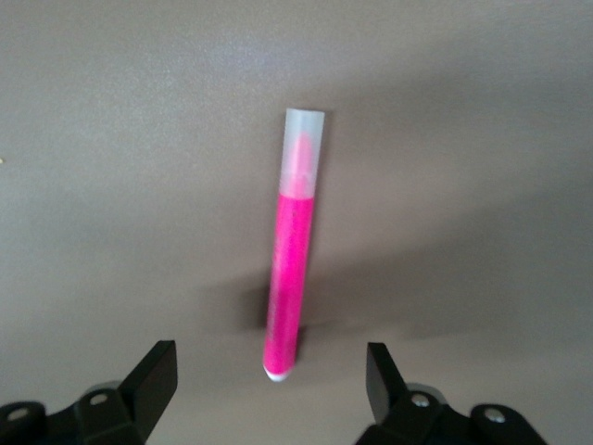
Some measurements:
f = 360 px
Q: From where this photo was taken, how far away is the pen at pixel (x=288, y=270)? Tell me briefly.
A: The pen at pixel (x=288, y=270) lies at roughly 16.4 cm from the camera.
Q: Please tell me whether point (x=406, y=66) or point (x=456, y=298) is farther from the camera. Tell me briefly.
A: Given point (x=406, y=66) and point (x=456, y=298), the farther one from the lens is point (x=456, y=298).
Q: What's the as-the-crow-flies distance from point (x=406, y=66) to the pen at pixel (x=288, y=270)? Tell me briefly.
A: The distance separating point (x=406, y=66) and the pen at pixel (x=288, y=270) is roughly 9.9 cm.
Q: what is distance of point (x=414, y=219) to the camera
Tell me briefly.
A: Point (x=414, y=219) has a depth from the camera of 16.1 cm.
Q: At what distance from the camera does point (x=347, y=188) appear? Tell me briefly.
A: The depth of point (x=347, y=188) is 16.0 cm.
